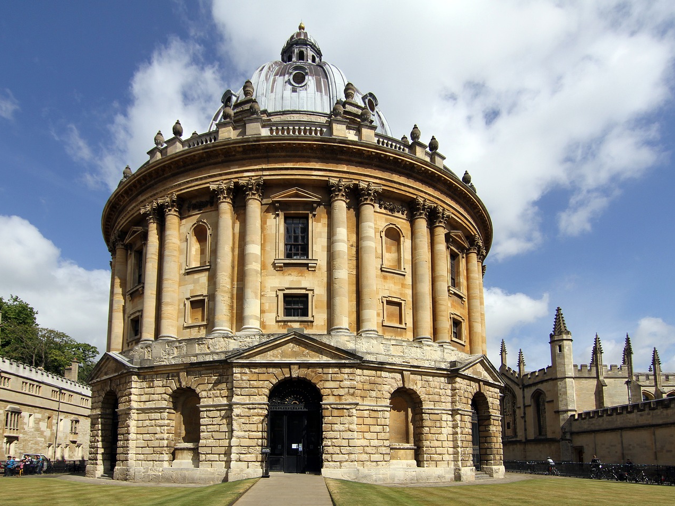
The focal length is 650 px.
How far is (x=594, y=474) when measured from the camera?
138 feet

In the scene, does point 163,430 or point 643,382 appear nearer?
point 163,430

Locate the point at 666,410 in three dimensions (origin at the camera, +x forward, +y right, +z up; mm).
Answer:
(46488, 23367, -11203)

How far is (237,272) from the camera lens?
3409cm

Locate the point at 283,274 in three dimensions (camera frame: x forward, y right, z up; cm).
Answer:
(3403, -283, -112)

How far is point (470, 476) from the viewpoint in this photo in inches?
1324

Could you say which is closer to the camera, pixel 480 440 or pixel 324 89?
pixel 480 440

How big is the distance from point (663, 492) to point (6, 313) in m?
71.9

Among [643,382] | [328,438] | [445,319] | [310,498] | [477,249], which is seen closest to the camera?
[310,498]

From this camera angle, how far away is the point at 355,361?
3067 cm

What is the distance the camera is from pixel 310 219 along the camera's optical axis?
35.1 meters

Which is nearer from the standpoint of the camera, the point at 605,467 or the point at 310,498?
the point at 310,498

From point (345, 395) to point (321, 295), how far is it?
18.6 feet

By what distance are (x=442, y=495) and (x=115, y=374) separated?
62.5ft

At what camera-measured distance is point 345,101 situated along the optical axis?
3844 cm

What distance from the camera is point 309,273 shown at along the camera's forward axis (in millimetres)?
34093

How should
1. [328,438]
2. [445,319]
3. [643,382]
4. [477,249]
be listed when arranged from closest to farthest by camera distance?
[328,438] < [445,319] < [477,249] < [643,382]

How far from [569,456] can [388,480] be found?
39431mm

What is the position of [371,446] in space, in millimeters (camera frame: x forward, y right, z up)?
(30439, 1591, -8991)

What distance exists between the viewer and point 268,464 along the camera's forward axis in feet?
97.6

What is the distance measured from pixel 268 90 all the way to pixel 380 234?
16350mm

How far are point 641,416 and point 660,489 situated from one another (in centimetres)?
2009

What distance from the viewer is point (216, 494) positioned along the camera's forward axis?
21.1 m
